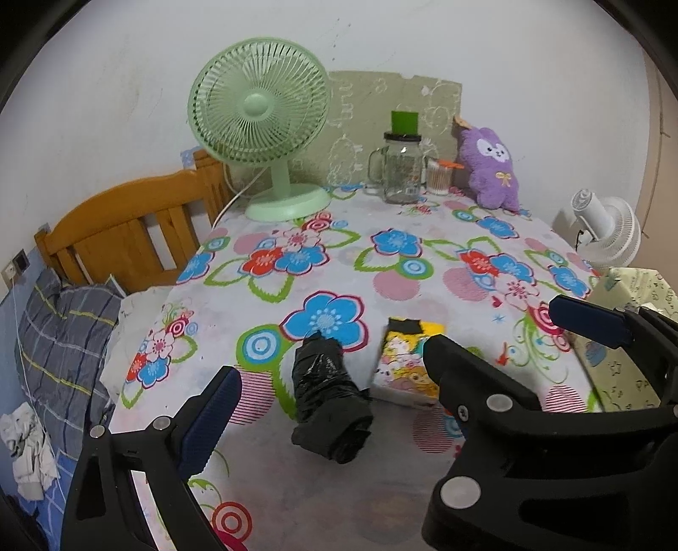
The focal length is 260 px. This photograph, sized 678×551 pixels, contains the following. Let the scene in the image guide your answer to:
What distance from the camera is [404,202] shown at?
477 mm

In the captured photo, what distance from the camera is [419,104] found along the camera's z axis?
46.1 centimetres

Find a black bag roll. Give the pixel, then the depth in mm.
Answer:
[329, 403], 148 mm

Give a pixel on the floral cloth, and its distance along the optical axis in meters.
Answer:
[423,262], 0.328 meters

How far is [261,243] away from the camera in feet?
1.272

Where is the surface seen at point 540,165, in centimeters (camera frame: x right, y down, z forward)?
(59.9, -39.4, 53.7)

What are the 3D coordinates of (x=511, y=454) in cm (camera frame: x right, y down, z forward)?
(3.9, 3.7, 4.3)

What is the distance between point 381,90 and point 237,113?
0.350 metres

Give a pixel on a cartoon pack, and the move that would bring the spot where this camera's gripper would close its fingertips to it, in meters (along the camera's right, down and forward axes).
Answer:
(409,365), offset (0.051, 0.017, 0.055)

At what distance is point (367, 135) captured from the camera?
1.685 ft

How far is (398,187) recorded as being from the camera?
0.458 m

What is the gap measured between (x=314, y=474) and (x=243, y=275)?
0.255m

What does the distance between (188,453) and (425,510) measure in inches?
5.90

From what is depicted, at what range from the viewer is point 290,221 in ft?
1.433

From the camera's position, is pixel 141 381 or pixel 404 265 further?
pixel 404 265

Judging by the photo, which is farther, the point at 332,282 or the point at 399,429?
the point at 332,282

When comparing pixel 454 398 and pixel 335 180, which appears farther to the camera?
pixel 335 180

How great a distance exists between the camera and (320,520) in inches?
4.76

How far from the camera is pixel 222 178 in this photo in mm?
510

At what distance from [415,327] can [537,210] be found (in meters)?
0.776
